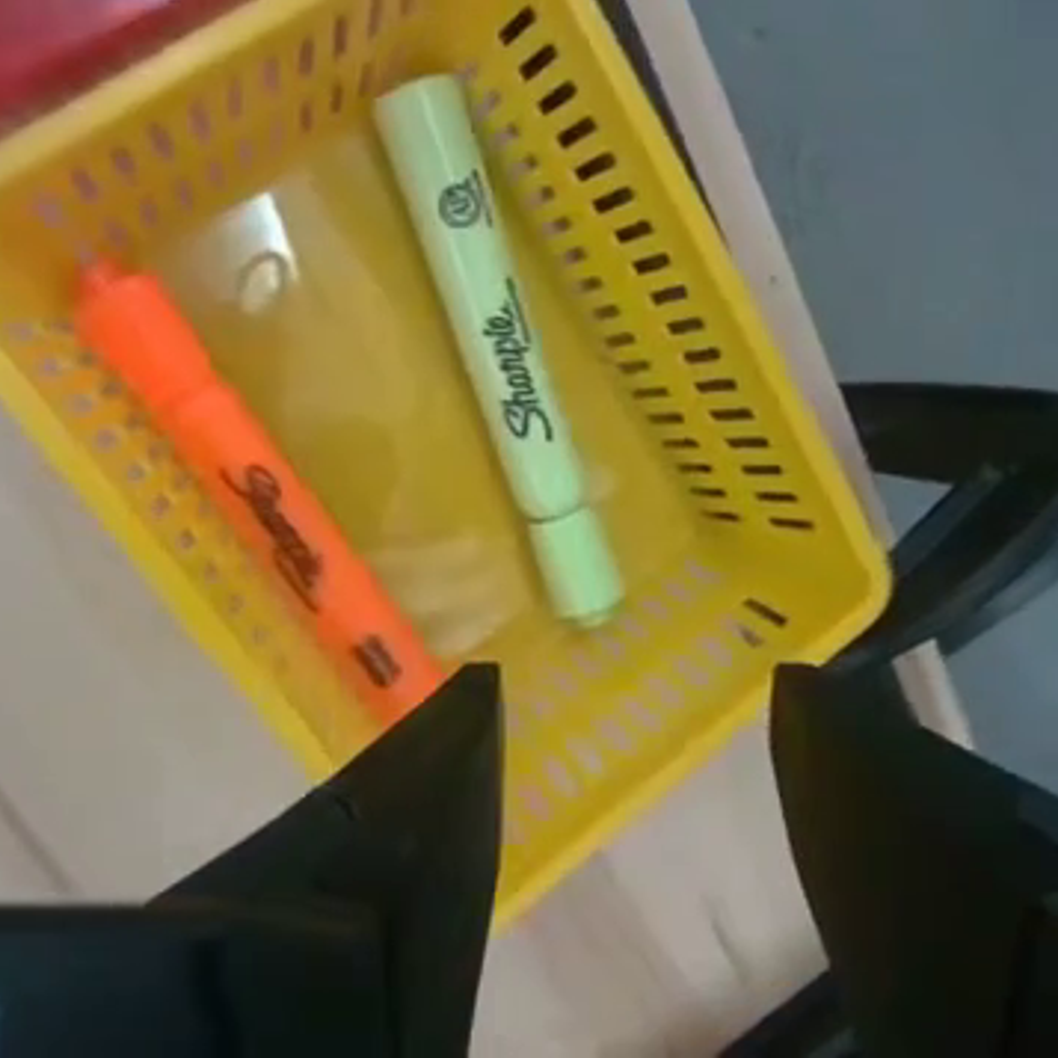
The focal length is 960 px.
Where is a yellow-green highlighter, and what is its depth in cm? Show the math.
Location: (499, 348)
Edges: (412, 80), (589, 627)
Span in the image = √((589 − 412)² + (627 − 80)²) = 575 px
Physical span ≈ 12.1 cm
Distance = focal length × physical span ÷ span in the image = 960 × 12.1 ÷ 575 = 20.2 cm
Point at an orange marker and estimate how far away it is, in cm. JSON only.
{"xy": [232, 481], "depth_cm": 18.8}
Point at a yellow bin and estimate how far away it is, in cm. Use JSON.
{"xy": [780, 481], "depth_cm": 19.9}
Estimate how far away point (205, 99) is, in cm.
15.3
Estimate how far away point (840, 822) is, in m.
0.086
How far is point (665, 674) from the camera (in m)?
0.211
